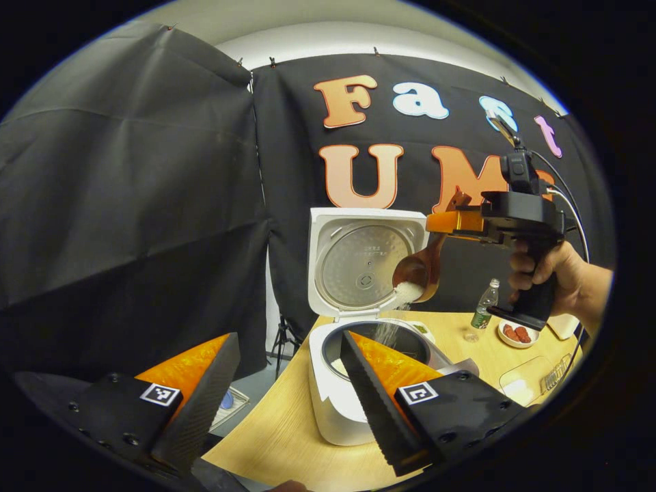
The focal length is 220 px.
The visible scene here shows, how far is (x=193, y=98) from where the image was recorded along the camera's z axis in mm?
469

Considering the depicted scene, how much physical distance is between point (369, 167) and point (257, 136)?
55.5 centimetres

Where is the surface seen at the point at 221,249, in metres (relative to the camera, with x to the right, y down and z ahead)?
(-0.358, 0.011, 0.670)

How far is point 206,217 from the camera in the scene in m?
0.585

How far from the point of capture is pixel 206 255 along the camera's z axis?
600 mm

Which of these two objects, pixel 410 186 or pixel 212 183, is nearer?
pixel 212 183

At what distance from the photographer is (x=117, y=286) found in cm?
29.5

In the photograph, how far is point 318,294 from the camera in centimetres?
41.9

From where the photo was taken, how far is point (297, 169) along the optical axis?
0.921 metres

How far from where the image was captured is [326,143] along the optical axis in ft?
2.775

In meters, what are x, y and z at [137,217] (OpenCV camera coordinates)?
(-0.416, -0.076, 0.344)

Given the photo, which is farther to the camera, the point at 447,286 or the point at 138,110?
the point at 447,286

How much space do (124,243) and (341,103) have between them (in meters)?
0.980

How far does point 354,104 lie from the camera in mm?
753

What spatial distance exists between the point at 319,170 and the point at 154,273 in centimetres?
77.7

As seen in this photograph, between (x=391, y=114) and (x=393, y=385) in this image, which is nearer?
(x=393, y=385)

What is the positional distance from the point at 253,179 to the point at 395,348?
2.887 feet
